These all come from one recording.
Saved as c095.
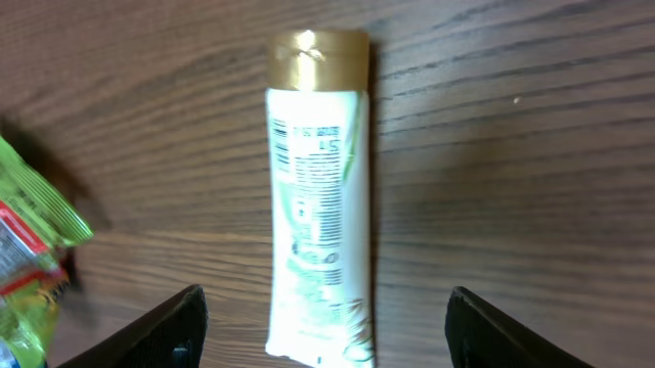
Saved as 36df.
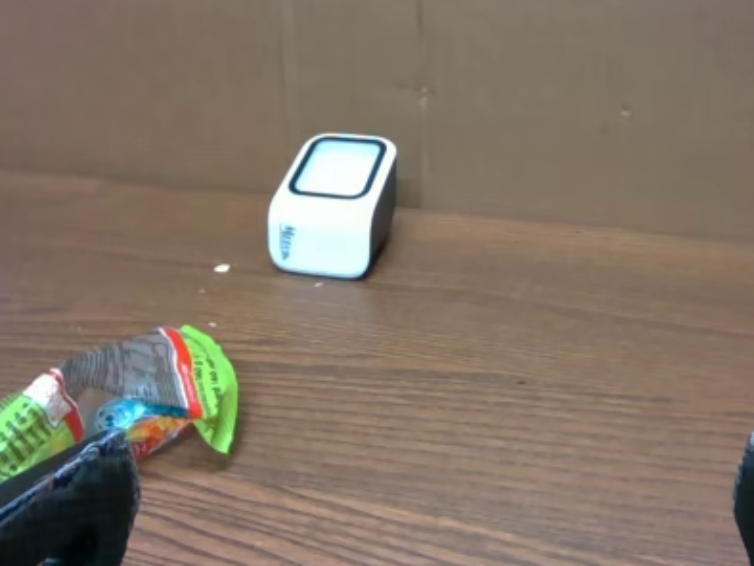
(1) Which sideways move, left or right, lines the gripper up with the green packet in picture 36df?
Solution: left
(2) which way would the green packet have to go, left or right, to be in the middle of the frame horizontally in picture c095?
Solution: right
